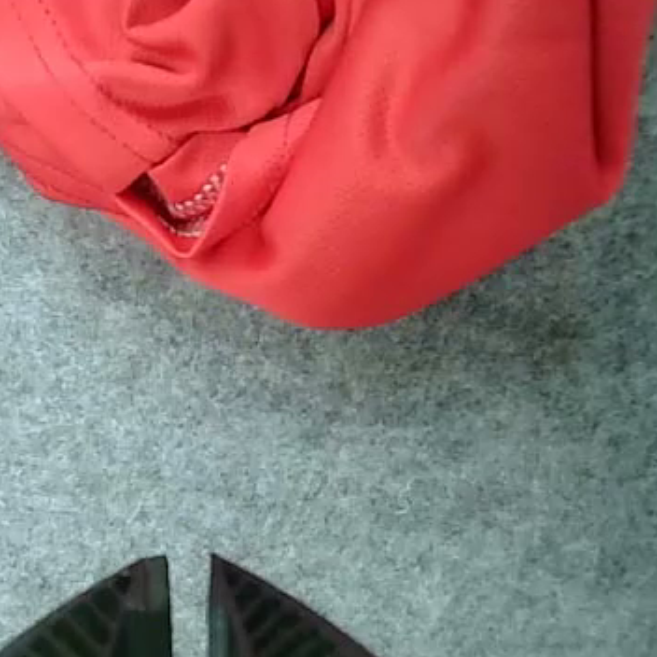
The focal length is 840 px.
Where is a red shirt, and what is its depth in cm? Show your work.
Position in the image: (333, 122)
Endpoints: (12, 159), (626, 159)
Size in pixels = 626 - 12 = 614 px
Physical size ≈ 12.4 cm
Depth = focal length * physical size / size in pixels = 840 * 12.4 / 614 = 17.0 cm
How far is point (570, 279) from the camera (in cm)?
20.4
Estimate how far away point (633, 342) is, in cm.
20.7
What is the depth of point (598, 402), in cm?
21.1
